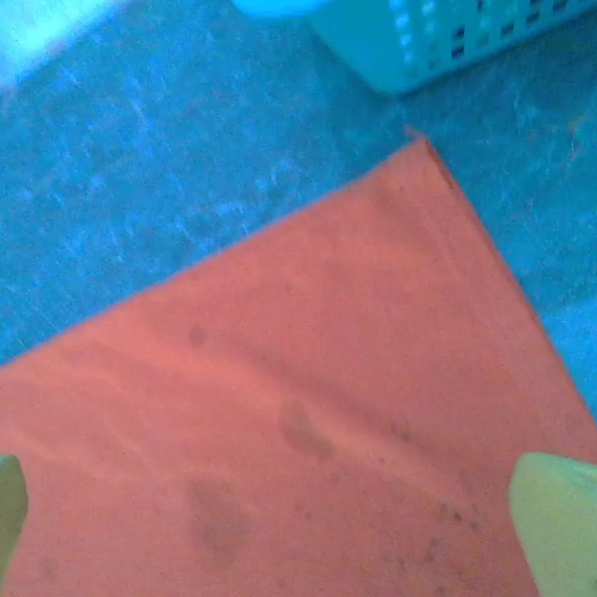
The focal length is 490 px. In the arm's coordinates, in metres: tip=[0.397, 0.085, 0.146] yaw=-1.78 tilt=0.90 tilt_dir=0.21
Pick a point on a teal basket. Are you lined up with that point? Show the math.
Teal basket: pixel (399, 44)
Where the gripper would land, going straight down: (406, 471)
Offset right in the image ≈ 0.025 m
Offset up in the image ≈ 0.169 m
Image right, in the arm's axes = (cos(yaw), sin(yaw)) = (cos(-1.78), sin(-1.78)) = (-0.208, -0.978)
Image up, in the arm's axes = (-sin(yaw), cos(yaw)) = (0.978, -0.208)
Move = offset right · image right + offset up · image up = 0.025 · (-0.208, -0.978) + 0.169 · (0.978, -0.208) = (0.160, -0.060) m
New position = tip + move = (0.397, 0.085) + (0.160, -0.060) = (0.557, 0.025) m
Distance to move = √(0.160² + (-0.060)²) = 0.171 m
Lined up (within 0.02 m)? 0.171 ≥ 0.02, so no
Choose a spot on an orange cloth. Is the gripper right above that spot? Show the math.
Orange cloth: pixel (302, 419)
Where the gripper would land, going straight down: (406, 471)
Offset right in the image ≈ -0.045 m
Offset up in the image ≈ 0.023 m
Image right, in the arm's axes = (cos(yaw), sin(yaw)) = (cos(-1.78), sin(-1.78)) = (-0.208, -0.978)
Image up, in the arm's axes = (-sin(yaw), cos(yaw)) = (0.978, -0.208)
Move = offset right · image right + offset up · image up = -0.045 · (-0.208, -0.978) + 0.023 · (0.978, -0.208) = (0.032, 0.039) m
New position = tip + move = (0.397, 0.085) + (0.032, 0.039) = (0.429, 0.124) m
Distance to move = √(0.032² + 0.039²) = 0.050 m
Lined up (within 0.02 m)? 0.050 ≥ 0.02, so no
